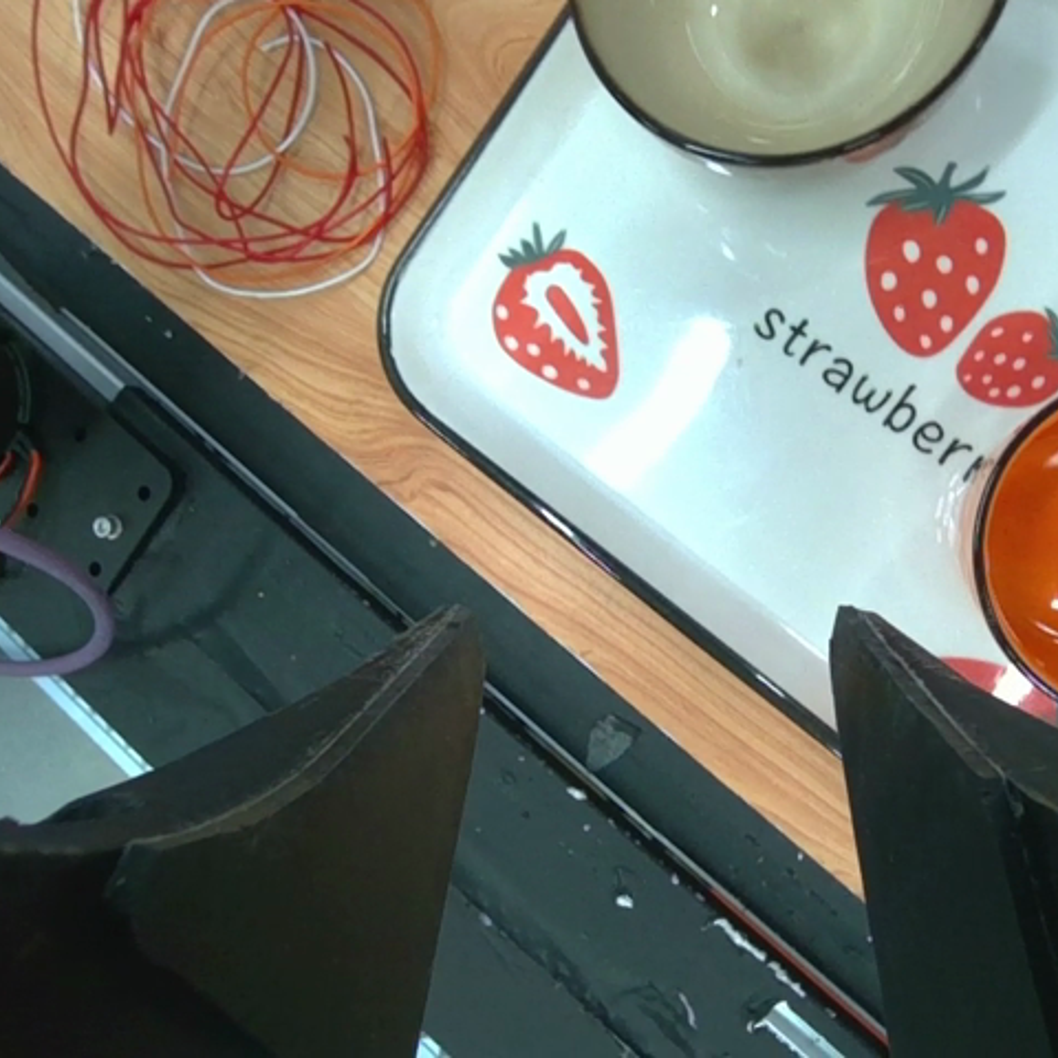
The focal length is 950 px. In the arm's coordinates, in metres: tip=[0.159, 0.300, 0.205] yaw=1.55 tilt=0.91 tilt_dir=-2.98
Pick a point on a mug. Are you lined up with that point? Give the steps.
Mug: at (774, 82)
Spot straight below the gripper: (782, 574)
Error right in the picture ≈ -0.001 m
Error up in the picture ≈ 0.169 m
Picture right, in the arm's axes = (cos(yaw), sin(yaw)) = (cos(1.55), sin(1.55)) = (0.021, 1.000)
Picture up, in the arm's axes = (-sin(yaw), cos(yaw)) = (-1.000, 0.021)
Move = error right × picture right + error up × picture up = -0.001 × (0.021, 1.000) + 0.169 × (-1.000, 0.021) = (-0.169, 0.003) m
Goal = tip + move = (0.159, 0.300) + (-0.169, 0.003) = (-0.010, 0.303) m
Length of the move = √((-0.169)² + 0.003²) = 0.169 m
Lined up (within 0.02 m)? 0.169 ≥ 0.02, so no
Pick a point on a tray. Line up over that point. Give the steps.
Tray: at (671, 419)
Spot straight below the gripper: (782, 574)
Error right in the picture ≈ -0.040 m
Error up in the picture ≈ 0.055 m
Picture right, in the arm's axes = (cos(yaw), sin(yaw)) = (cos(1.55), sin(1.55)) = (0.021, 1.000)
Picture up, in the arm's axes = (-sin(yaw), cos(yaw)) = (-1.000, 0.021)
Move = error right × picture right + error up × picture up = -0.040 × (0.021, 1.000) + 0.055 × (-1.000, 0.021) = (-0.056, -0.039) m
Goal = tip + move = (0.159, 0.300) + (-0.056, -0.039) = (0.103, 0.261) m
Length of the move = √((-0.056)² + (-0.039)²) = 0.068 m
Lined up before moving (within 0.02 m)? 0.068 ≥ 0.02, so no
